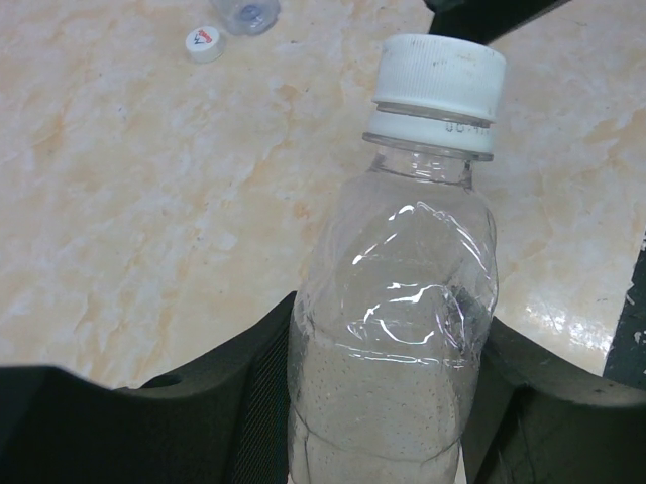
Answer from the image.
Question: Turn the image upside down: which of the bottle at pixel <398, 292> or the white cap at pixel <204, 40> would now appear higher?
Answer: the bottle

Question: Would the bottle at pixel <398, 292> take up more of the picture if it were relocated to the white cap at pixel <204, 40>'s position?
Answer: no

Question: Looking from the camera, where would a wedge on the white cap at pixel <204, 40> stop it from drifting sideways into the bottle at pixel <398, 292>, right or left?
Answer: right

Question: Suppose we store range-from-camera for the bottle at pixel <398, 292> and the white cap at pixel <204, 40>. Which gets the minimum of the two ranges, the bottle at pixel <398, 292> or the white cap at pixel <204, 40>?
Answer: the bottle

